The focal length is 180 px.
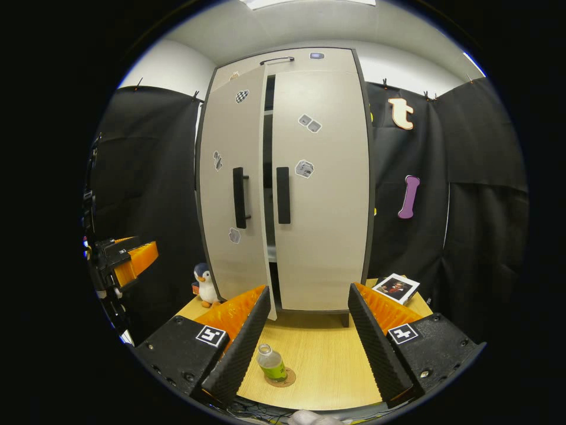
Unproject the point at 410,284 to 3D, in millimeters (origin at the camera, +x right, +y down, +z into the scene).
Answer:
(509, 325, 522)

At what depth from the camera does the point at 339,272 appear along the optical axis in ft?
1.46

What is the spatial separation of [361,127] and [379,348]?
49.2 cm

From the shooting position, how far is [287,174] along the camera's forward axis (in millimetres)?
415

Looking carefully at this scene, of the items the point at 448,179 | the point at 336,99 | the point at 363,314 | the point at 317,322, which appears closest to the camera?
the point at 363,314

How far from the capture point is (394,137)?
815 mm

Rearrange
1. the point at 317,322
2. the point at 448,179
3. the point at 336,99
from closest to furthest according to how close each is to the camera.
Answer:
the point at 336,99 < the point at 317,322 < the point at 448,179

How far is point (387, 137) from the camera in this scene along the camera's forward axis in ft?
2.71

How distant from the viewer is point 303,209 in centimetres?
43.4

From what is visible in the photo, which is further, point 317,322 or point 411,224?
point 411,224

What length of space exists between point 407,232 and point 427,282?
1.747 feet

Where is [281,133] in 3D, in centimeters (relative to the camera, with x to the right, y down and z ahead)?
(-1.0, -22.7, 41.0)

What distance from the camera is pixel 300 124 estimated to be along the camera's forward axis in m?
0.40

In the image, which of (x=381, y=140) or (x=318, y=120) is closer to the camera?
(x=318, y=120)

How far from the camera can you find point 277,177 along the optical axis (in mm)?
419

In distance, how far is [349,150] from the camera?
39.6cm

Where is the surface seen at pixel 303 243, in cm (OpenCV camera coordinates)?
(5.1, 8.9, 44.7)

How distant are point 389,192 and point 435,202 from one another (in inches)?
14.95

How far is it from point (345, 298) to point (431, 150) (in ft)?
3.76

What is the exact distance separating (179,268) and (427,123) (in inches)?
75.41

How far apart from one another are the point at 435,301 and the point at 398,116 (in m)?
1.54

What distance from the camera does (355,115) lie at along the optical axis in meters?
0.37

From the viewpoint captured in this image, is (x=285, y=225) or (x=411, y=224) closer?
(x=285, y=225)
